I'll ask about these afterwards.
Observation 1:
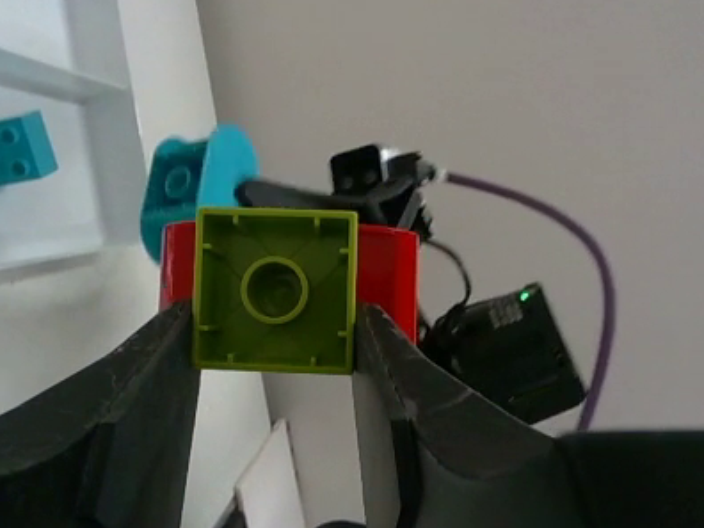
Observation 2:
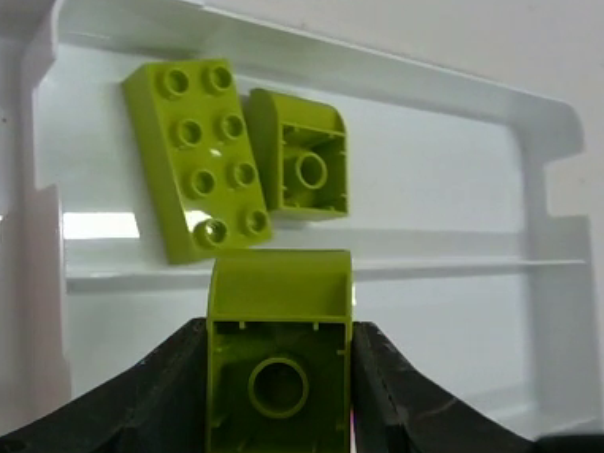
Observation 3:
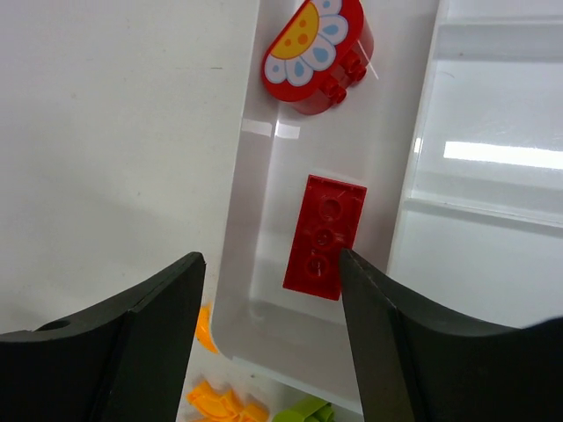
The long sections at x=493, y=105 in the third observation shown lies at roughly 7 inches from the camera.
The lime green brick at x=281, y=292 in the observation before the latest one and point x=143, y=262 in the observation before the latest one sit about 3 inches from each other.
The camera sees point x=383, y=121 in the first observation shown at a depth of 30 inches.
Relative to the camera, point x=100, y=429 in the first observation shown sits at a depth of 3 inches.
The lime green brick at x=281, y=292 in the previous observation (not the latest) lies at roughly 6 inches from the camera.
